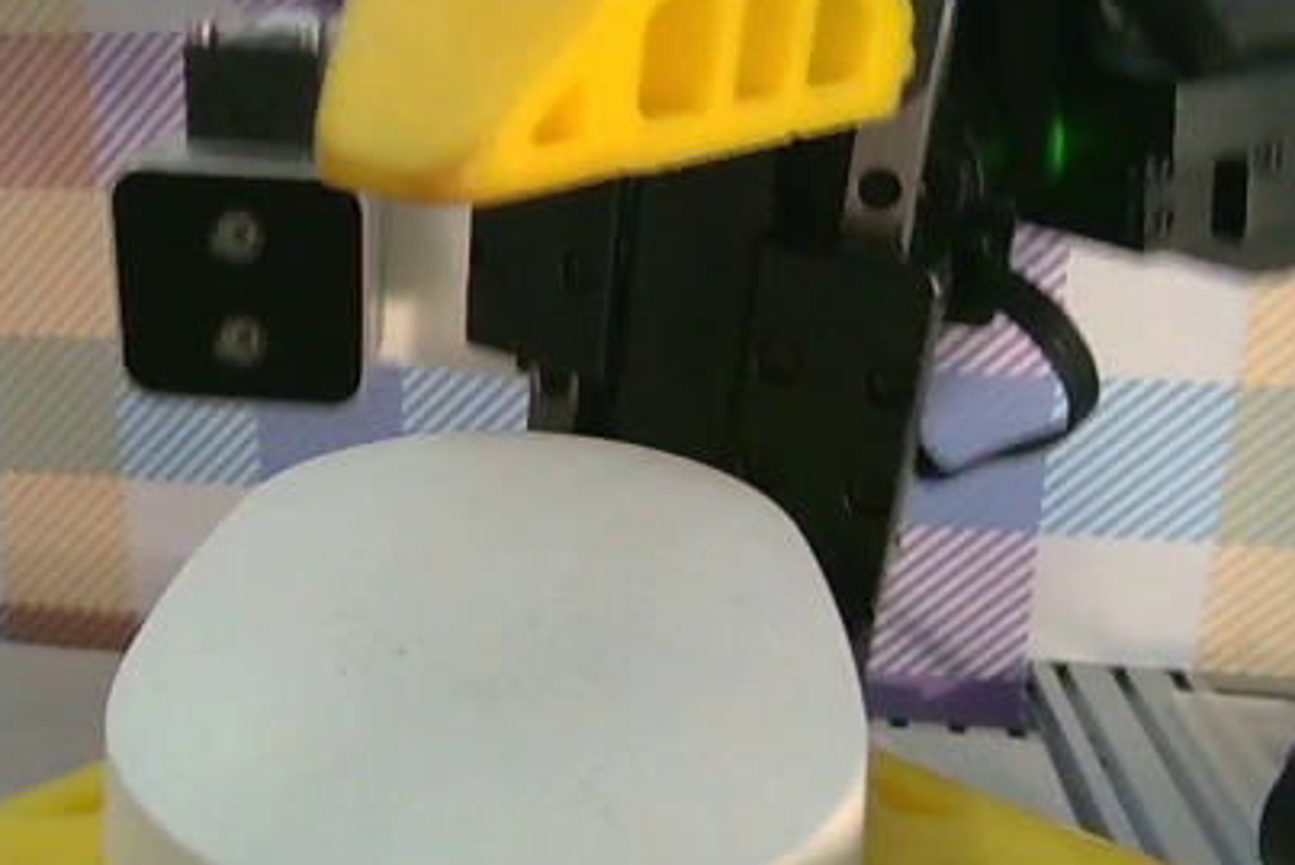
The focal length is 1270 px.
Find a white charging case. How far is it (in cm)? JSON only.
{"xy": [490, 718], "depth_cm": 6.2}
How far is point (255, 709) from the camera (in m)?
0.062
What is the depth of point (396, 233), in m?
0.207
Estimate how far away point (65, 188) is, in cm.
72.7
